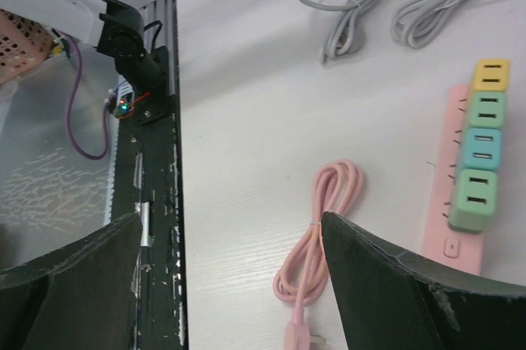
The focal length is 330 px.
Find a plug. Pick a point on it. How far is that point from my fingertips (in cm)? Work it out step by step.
Where the fingertips would meet: pixel (229, 218), depth ~ 15.0 cm
Plug: pixel (472, 207), depth ~ 25.3 cm
Forward = object depth - fingertip depth = 25.3 - 15.0 = 10.3 cm
Right of the fingertips ~ 19.0 cm
Down from the fingertips ~ 0.3 cm
Distance = sqrt(forward**2 + right**2 + down**2) = sqrt(10.3**2 + 19.0**2 + 0.3**2) = 21.6 cm
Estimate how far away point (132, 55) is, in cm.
51.9
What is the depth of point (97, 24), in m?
0.470
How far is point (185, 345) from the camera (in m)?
0.360
